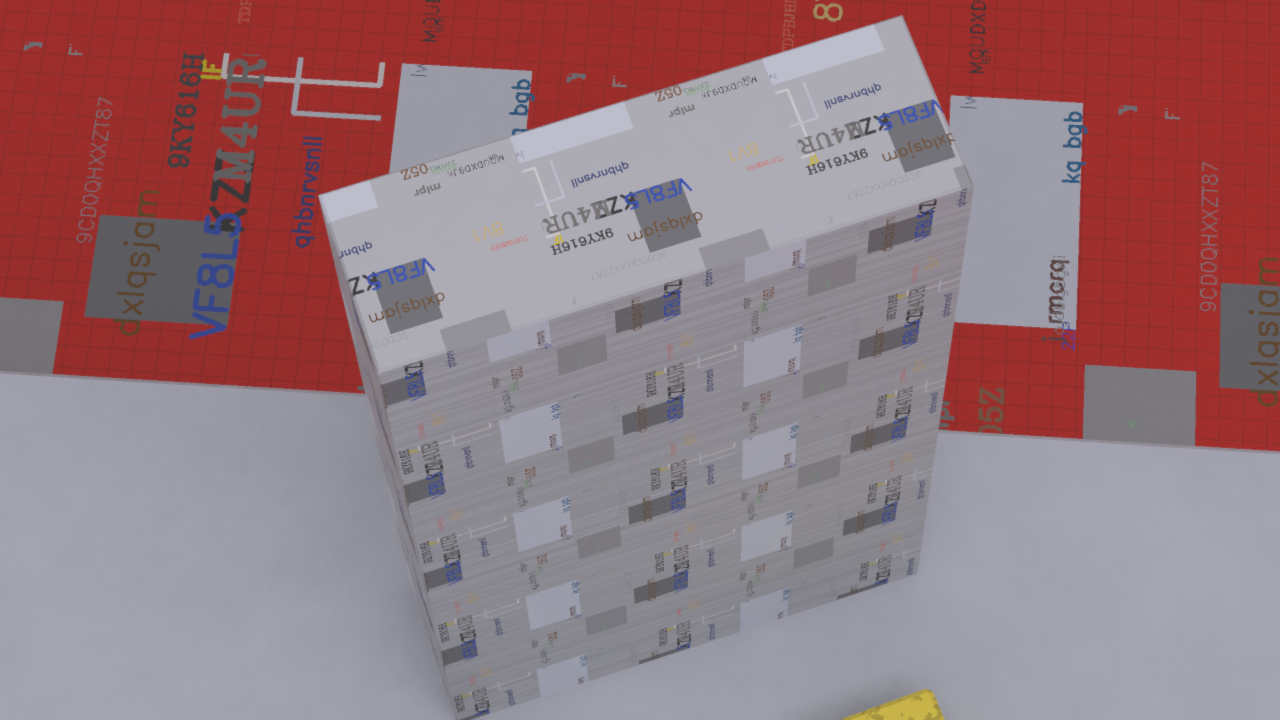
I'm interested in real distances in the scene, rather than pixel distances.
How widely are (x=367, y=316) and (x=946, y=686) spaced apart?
368 millimetres

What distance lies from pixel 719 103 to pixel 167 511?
38.1 cm

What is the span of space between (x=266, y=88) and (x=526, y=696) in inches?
43.68

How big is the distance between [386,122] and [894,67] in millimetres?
1316

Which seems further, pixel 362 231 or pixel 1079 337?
pixel 1079 337

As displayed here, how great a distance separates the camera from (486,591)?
116.3cm

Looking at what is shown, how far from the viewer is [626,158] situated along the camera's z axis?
100.6 cm

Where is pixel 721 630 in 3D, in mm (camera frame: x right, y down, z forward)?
(30, 98, 1278)

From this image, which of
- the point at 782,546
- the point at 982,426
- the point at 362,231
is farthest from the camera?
the point at 982,426

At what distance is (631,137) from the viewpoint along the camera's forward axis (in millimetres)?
1009

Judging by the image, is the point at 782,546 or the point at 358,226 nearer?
the point at 358,226

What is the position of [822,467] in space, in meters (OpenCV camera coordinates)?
(0.060, 0.036, 1.163)

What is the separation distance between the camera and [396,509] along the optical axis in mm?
1194

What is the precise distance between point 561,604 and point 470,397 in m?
0.196

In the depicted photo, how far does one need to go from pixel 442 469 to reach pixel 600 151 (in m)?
0.116

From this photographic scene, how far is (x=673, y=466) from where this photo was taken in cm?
111.8

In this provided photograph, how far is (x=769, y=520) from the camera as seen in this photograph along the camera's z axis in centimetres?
119.2

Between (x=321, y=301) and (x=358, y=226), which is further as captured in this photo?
(x=321, y=301)

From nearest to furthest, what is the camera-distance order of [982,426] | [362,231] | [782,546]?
[362,231] → [782,546] → [982,426]

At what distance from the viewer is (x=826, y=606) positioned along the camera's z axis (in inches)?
50.80

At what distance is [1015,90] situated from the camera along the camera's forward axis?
2.308 meters

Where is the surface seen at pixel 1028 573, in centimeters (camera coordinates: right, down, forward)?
(14.3, 7.9, 129.4)

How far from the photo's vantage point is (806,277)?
102.0cm
